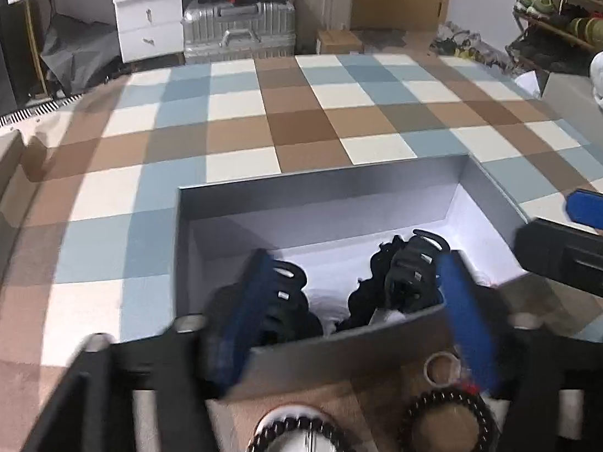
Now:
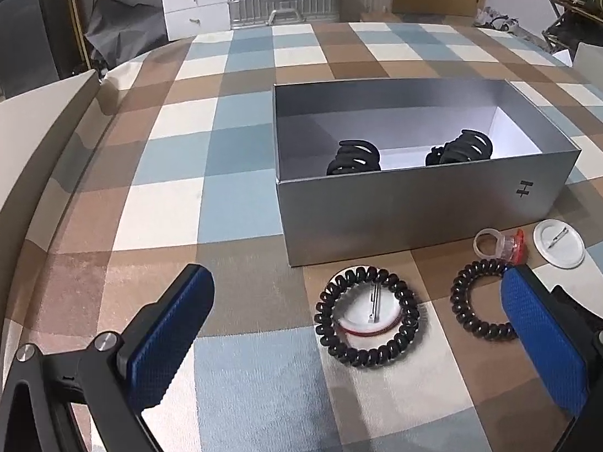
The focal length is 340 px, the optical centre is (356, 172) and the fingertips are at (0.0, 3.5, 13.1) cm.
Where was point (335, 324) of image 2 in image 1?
out of view
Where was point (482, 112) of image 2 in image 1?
[440, 193]
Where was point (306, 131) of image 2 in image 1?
[225, 232]
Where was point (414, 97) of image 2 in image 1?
[354, 186]
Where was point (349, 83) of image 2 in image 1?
[275, 179]
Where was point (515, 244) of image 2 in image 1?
[470, 371]
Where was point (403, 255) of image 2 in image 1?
[342, 386]
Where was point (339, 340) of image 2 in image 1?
out of view
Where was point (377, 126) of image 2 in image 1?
[311, 219]
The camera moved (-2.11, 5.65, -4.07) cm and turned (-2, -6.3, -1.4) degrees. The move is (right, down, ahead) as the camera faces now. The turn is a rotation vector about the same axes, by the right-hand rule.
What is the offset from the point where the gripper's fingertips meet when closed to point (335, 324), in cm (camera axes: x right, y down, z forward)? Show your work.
Match in image 1: out of view, so can't triangulate
Estimated depth ≈ 15.7 cm
Right of the camera ≈ -1.1 cm
Down from the camera ≈ 7.5 cm
Offset = (right, down, depth) - fingertips = (-1.1, 7.5, 15.7) - (0.0, 3.5, 13.1) = (-1.1, 4.0, 2.6) cm
Would closing now pinch that exact spot? no
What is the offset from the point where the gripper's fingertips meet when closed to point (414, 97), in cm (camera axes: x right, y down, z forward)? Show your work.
Match in image 1: (354, 186)
Lens distortion: small
With the camera's turn undone = (354, 186) rotated by (2, 6.3, 1.4) degrees = (391, 175)
Disparity in y = 175 - 97 = 78 px
Pixels from centre = 175 - 172 = 3 px
Depth = (focal length × move down - pixels from centre × move ahead) / disparity = (340 × 5.65 - 3 × (-4.07)) / 78 = (1921 - (-12.21)) / 78 = 1933.21 / 78 = 24.8 cm
Right of the camera ≈ 4.3 cm
Down from the camera ≈ -5.6 cm
Offset = (right, down, depth) - fingertips = (4.3, -5.6, 24.8) - (0.0, 3.5, 13.1) = (4.3, -9.1, 11.7) cm
Would closing now pinch that exact spot? no
